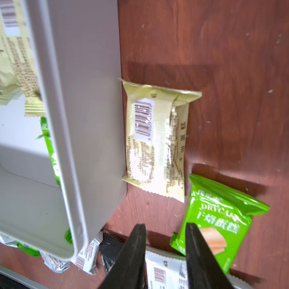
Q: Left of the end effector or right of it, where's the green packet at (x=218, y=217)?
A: Right, that's it.
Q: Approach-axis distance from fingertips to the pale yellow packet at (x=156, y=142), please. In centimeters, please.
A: Looks like 3.3 cm.
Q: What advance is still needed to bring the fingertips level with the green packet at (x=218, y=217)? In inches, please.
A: 0.7 in.
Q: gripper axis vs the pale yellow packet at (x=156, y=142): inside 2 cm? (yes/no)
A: no
